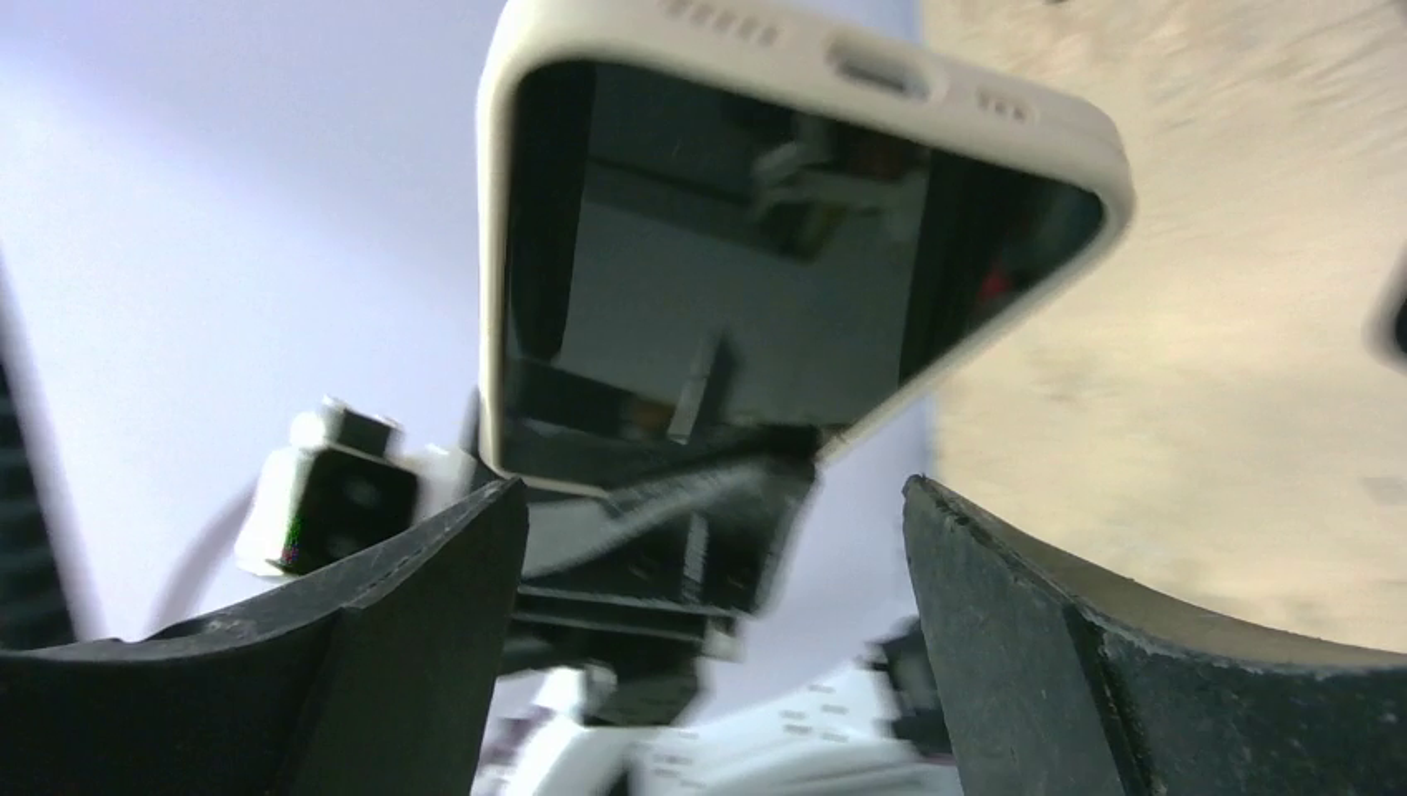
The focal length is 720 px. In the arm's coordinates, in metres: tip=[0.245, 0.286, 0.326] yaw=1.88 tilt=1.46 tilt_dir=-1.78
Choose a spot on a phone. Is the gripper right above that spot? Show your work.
Phone: pixel (788, 198)
Spot straight below the gripper: right of the image
Gap right in the image ≈ 0.032 m (measured parallel to the ground, though from here the point appears left of the landing spot)
Gap up in the image ≈ 0.066 m
Image right, in the arm's axes = (cos(yaw), sin(yaw)) = (cos(1.88), sin(1.88)) = (-0.304, 0.953)
Image up, in the arm's axes = (-sin(yaw), cos(yaw)) = (-0.953, -0.304)
Move = gap right · image right + gap up · image up = 0.032 · (-0.304, 0.953) + 0.066 · (-0.953, -0.304) = (-0.073, 0.010) m
Goal = tip + move = (0.245, 0.286) + (-0.073, 0.010) = (0.172, 0.296) m
Length of the move = √((-0.073)² + 0.010²) = 0.074 m
Lined up (within 0.02 m)? 0.074 ≥ 0.02, so no
